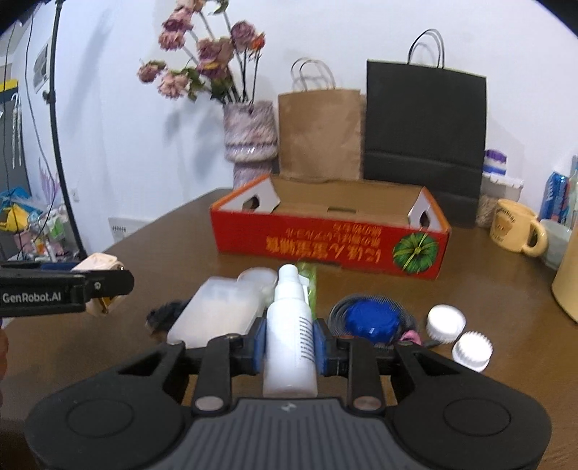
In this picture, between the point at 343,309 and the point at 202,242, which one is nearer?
the point at 343,309

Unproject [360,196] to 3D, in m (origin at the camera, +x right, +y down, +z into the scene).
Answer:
(0.141, -0.131, 0.519)

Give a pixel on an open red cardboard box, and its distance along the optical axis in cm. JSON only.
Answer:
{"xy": [325, 242], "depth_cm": 34.3}

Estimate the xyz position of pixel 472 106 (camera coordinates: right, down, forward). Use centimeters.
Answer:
(35.2, -29.9, 36.3)

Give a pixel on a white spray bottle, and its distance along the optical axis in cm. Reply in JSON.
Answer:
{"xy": [289, 321], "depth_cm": 13.5}

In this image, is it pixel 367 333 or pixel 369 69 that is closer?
pixel 367 333

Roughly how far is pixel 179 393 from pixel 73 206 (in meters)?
1.822

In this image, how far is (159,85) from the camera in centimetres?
45.9

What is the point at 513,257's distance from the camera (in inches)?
14.33

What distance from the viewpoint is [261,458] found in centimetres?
3.9

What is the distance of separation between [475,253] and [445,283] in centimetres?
13.8

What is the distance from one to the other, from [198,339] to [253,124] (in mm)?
515

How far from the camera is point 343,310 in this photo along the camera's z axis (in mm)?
262

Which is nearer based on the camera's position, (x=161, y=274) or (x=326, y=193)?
(x=161, y=274)

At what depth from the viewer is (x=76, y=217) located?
1.294 m

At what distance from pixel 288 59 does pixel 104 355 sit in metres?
0.719

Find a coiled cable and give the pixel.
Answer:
(338, 315)

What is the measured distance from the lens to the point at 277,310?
0.143 m

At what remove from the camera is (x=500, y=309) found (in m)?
0.257

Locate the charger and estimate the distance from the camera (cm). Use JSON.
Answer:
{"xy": [98, 263], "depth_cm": 16.8}

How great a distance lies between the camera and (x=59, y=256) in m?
1.343

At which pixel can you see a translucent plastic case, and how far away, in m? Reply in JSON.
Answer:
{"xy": [216, 310], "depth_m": 0.234}
